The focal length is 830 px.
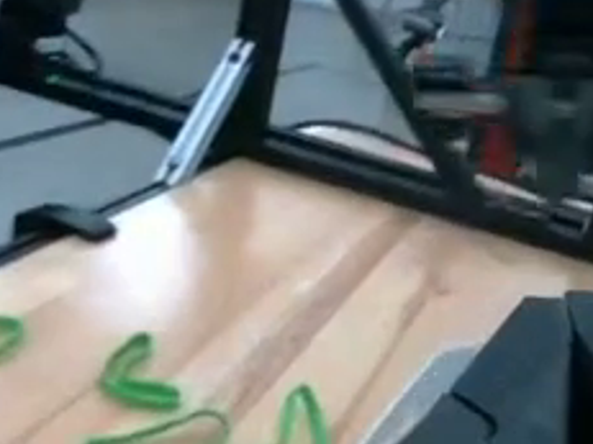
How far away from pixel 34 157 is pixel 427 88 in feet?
8.856

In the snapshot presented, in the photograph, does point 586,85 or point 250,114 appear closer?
point 586,85

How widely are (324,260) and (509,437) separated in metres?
0.542

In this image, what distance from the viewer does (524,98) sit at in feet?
1.483

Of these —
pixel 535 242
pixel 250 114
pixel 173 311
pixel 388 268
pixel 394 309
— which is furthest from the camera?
pixel 250 114

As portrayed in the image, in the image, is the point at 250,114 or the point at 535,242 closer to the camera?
the point at 535,242

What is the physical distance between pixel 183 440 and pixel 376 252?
267 millimetres

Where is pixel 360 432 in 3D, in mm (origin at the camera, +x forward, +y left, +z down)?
(421, -34, 105)

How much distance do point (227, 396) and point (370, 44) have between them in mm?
378

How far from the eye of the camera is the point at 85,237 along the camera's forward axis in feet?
1.886

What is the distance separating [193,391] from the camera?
43.6 cm

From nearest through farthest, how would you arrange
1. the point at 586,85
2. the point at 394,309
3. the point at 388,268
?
the point at 586,85 < the point at 394,309 < the point at 388,268

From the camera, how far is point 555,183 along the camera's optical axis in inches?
18.02

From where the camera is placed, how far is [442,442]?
65mm

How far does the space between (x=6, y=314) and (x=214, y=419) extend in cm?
13.5

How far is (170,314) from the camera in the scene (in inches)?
19.75

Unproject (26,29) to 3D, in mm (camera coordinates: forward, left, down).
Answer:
(844, 247, -183)

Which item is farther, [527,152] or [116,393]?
[527,152]

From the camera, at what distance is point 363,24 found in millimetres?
711

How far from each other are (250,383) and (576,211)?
1.374 ft

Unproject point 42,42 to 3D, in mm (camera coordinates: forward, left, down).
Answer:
(862, 238, -175)

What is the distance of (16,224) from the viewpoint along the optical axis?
585mm

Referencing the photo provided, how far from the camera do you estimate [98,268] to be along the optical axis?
54.3 centimetres
